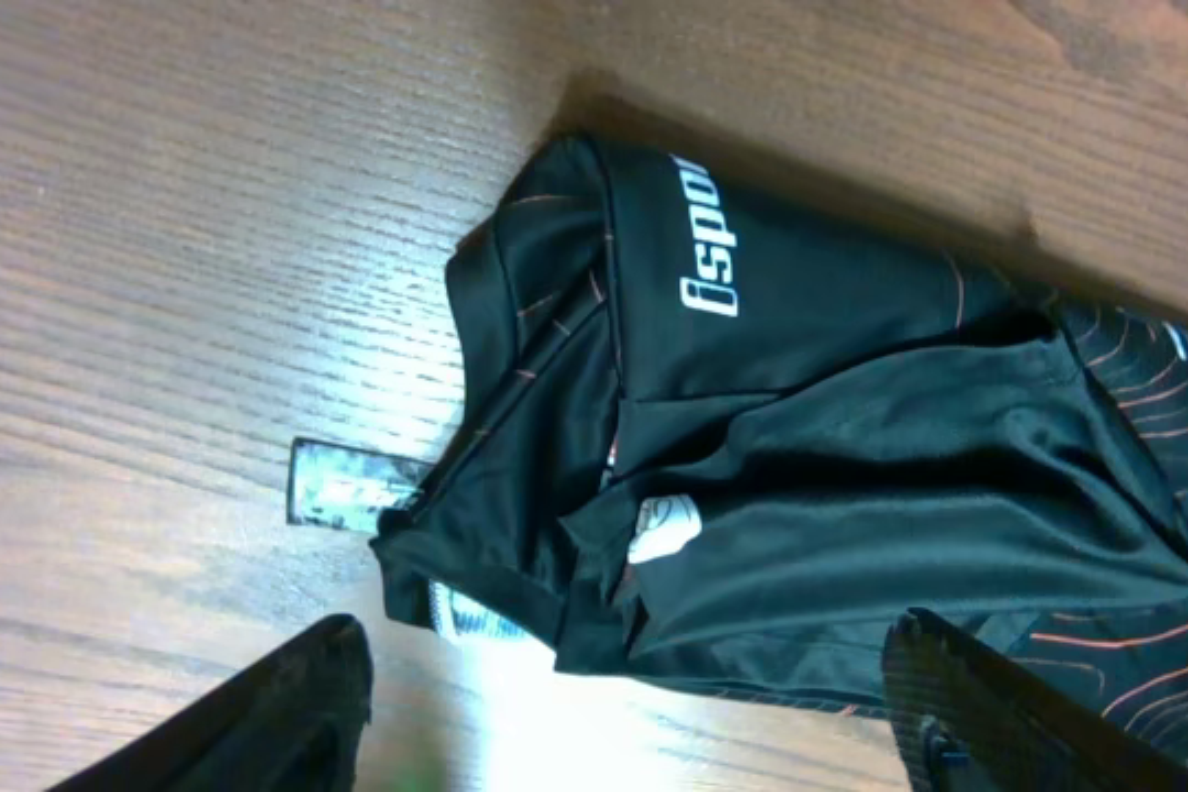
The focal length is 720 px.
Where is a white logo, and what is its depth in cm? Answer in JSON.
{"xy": [707, 295], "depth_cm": 17.6}
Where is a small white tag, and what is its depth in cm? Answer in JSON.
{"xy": [669, 515], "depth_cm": 20.3}
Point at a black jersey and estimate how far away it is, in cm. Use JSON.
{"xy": [810, 432], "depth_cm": 20.7}
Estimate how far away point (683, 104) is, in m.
0.181
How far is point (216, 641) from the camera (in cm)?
24.2
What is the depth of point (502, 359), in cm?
19.7
